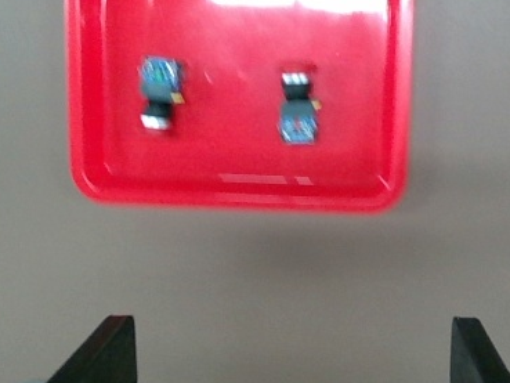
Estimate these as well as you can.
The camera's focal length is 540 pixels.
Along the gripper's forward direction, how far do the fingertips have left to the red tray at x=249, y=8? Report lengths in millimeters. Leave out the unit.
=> 384
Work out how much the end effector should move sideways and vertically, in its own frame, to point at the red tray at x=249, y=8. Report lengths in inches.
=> left 2.7, up 5.8
